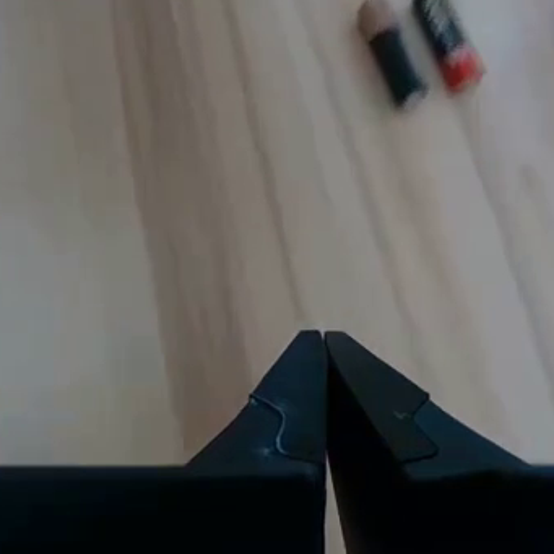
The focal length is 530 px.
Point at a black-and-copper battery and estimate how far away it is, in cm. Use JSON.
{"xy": [379, 25], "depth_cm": 22.5}
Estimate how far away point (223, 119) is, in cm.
20.9
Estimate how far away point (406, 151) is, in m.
0.223
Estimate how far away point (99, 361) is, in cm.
17.6
